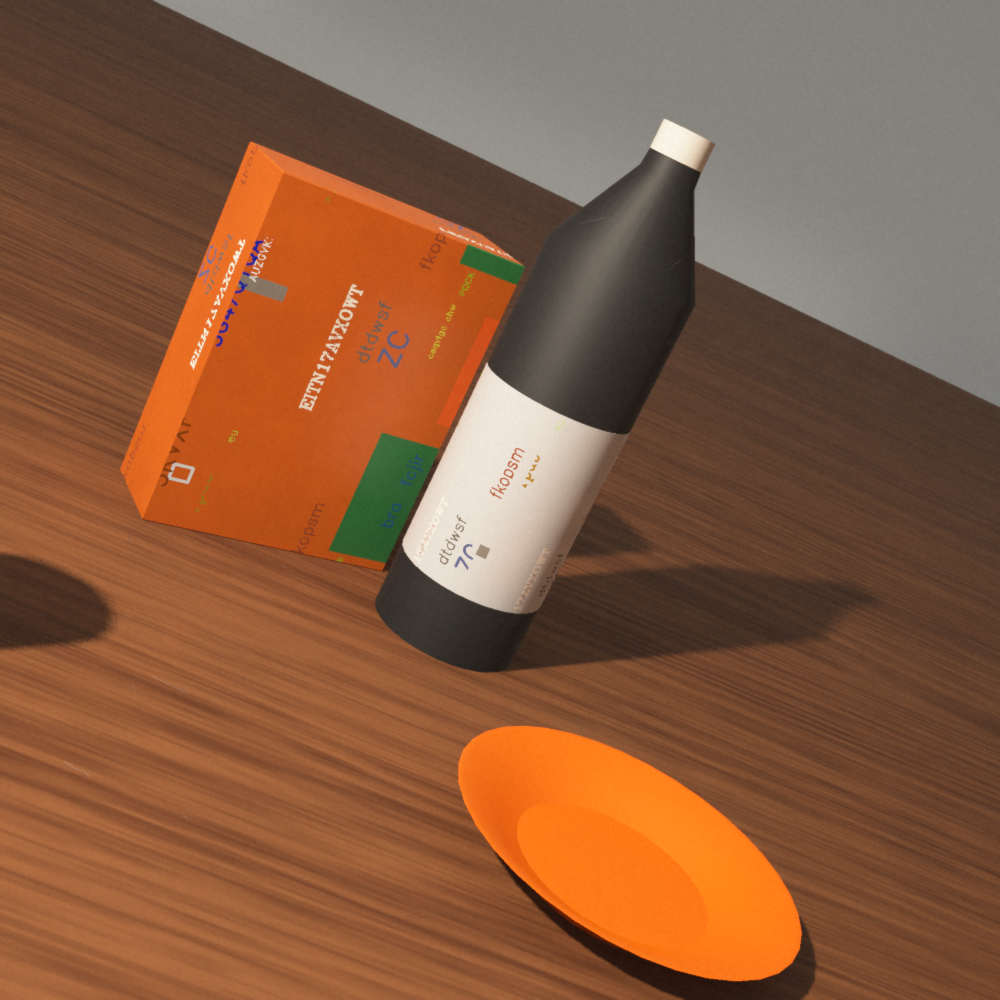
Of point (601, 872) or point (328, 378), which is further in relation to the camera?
point (328, 378)

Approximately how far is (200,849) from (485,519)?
271mm

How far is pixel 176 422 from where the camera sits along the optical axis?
721mm

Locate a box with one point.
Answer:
(315, 365)

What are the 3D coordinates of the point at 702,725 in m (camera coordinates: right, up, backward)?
(0.125, -0.140, -0.824)

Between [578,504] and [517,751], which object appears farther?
[578,504]

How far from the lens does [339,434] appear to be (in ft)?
2.492

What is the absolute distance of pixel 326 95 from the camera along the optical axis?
13.661ft

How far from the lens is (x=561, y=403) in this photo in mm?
694

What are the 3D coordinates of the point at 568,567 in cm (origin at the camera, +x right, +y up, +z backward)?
(5.1, -5.0, -98.8)

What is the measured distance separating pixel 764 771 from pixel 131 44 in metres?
2.642

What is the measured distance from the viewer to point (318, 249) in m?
0.702

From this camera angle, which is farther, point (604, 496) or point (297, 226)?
point (604, 496)

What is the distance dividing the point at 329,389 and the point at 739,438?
46.00 inches

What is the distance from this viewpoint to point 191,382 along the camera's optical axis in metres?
0.715

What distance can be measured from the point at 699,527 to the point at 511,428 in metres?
0.606

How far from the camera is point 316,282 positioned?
2.329 feet

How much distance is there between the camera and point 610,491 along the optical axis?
124.9cm
